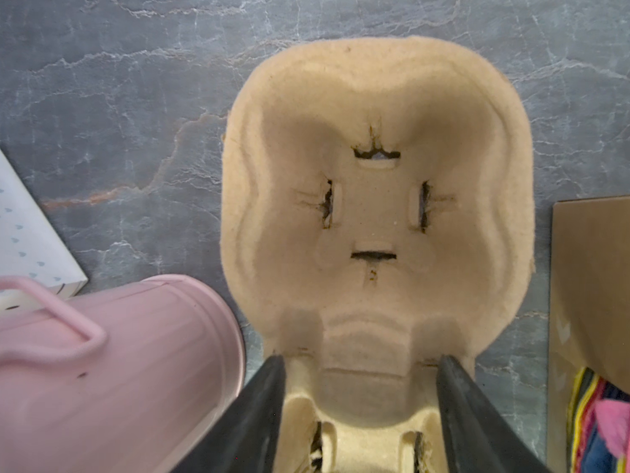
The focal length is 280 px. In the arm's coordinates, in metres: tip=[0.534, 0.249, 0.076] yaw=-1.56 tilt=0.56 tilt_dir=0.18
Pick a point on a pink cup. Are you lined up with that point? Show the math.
Pink cup: at (95, 385)
Where the gripper would land: (359, 374)
Offset right in the picture ≈ -0.084 m
Offset up in the picture ≈ -0.002 m
Picture right, in the arm's axes = (cos(yaw), sin(yaw)) = (cos(-1.56), sin(-1.56)) = (0.011, -1.000)
Picture up, in the arm's axes = (-sin(yaw), cos(yaw)) = (1.000, 0.011)
Move = offset right × picture right + offset up × picture up = -0.084 × (0.011, -1.000) + (-0.002) × (1.000, 0.011) = (-0.003, 0.084) m
New position = tip + move = (0.534, 0.249) + (-0.003, 0.084) = (0.531, 0.333) m
Length of the move = √((-0.003)² + 0.084²) = 0.084 m
Lined up (within 0.02 m)? 0.084 ≥ 0.02, so no
